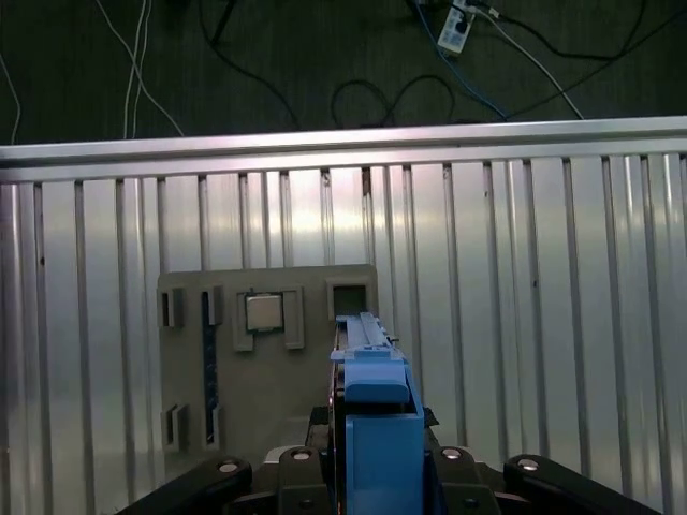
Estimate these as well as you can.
Operator: closer one? the point at (x=440, y=482) / the small square silver chip @ (x=265, y=313)
Robot: The point at (x=440, y=482).
Operator: What's the z-distance of the point at (x=575, y=376) from the camera (millimeters)?
Robot: 414mm.
Operator: Depth-wise, the point at (x=177, y=247) or the point at (x=200, y=74): which comes first?
Robot: The point at (x=177, y=247).
Operator: How far from the camera would you say the point at (x=132, y=444) is (millimeters)?
Robot: 409mm.
Operator: Determine whether the point at (x=654, y=200) is located at a distance greater than 530mm from the camera. Yes or no?
Robot: No.
Operator: distance camera the point at (x=161, y=446)
(Unit: millimeters)
Robot: 404mm.
